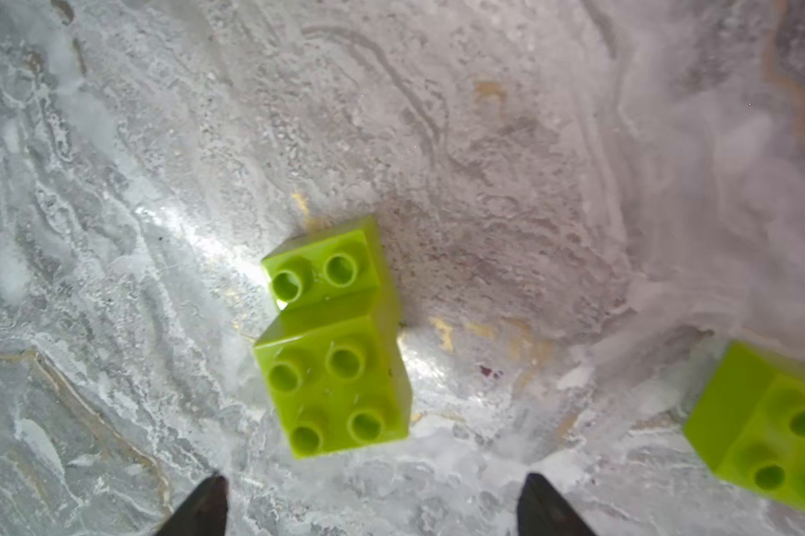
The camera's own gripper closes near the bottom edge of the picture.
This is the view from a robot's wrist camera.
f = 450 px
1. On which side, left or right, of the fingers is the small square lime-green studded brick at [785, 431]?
right
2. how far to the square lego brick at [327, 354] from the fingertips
1.2 inches
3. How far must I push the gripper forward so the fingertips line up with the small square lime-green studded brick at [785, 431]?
0.7 inches
